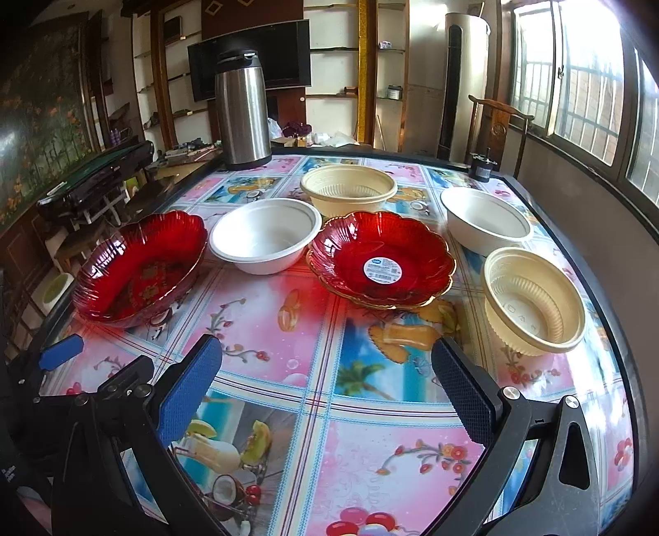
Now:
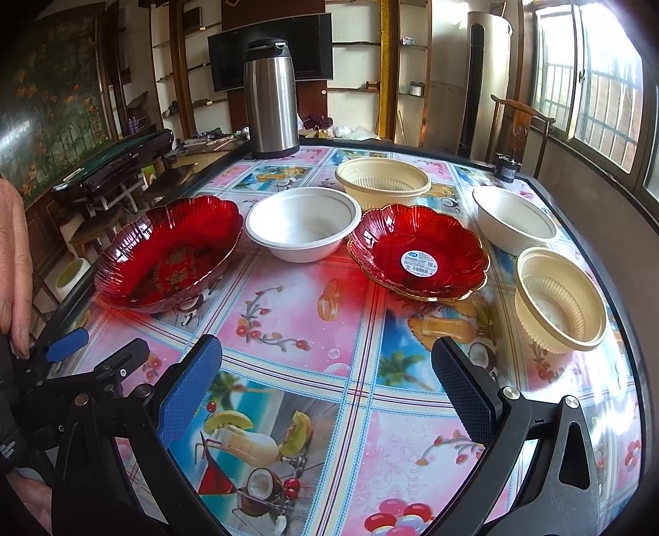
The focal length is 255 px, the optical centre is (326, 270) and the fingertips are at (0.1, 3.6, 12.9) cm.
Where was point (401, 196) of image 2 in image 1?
[367, 202]
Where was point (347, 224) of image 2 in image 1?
[306, 234]
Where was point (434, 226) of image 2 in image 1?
[399, 232]
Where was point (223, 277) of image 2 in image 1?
[190, 290]
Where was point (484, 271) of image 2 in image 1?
[449, 276]
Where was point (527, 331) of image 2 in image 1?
[498, 334]
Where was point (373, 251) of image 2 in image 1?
[334, 259]
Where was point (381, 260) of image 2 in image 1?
[343, 269]
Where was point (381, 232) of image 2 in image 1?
[344, 240]
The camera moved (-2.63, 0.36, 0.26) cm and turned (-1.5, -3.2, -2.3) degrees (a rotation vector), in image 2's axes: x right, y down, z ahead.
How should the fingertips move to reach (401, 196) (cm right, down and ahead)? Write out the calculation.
Same point in image 1: (367, 202)
Lens distortion: too large to triangulate
Depth ~ 30.5 cm
Right of the camera ~ 9.6 cm
Down from the camera ~ -9.4 cm
From the fingertips = (right, down, depth) - fingertips = (9.6, -9.4, 30.5) - (0.1, 3.6, 12.9) = (9.5, -13.0, 17.6) cm
Between the fingers? no
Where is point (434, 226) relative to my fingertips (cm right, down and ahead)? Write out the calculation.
Same point in image 1: (399, 232)
Lens distortion: too large to triangulate
Depth ~ 30.4 cm
Right of the camera ~ 13.9 cm
Down from the camera ~ -5.5 cm
From the fingertips = (right, down, depth) - fingertips = (13.9, -5.5, 30.4) - (0.1, 3.6, 12.9) = (13.8, -9.1, 17.5) cm
Between the fingers? no
